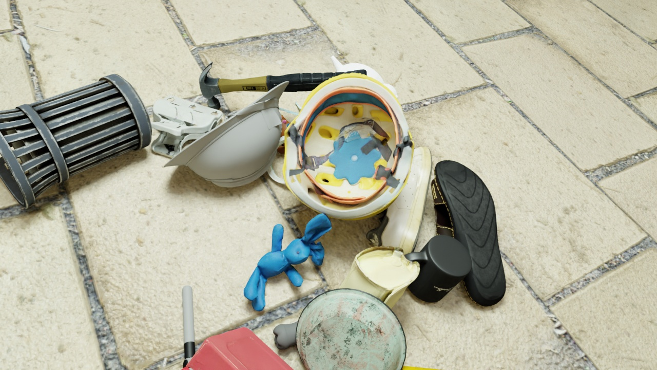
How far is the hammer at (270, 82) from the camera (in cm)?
92.0
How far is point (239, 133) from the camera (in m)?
0.792
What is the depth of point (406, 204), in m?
0.827
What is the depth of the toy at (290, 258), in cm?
75.2
